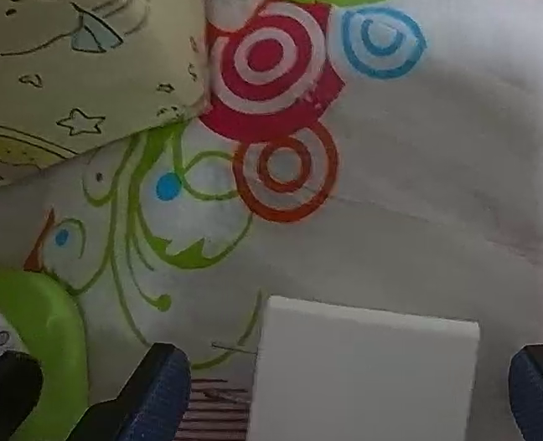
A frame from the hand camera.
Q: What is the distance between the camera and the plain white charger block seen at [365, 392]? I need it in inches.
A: 3.9 in
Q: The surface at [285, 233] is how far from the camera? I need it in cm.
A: 13.8 cm
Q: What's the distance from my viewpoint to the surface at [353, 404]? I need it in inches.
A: 3.9 in
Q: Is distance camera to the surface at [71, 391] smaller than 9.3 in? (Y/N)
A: Y
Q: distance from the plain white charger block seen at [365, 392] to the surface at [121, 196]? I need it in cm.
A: 9.7 cm
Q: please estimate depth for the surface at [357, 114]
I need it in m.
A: 0.140 m
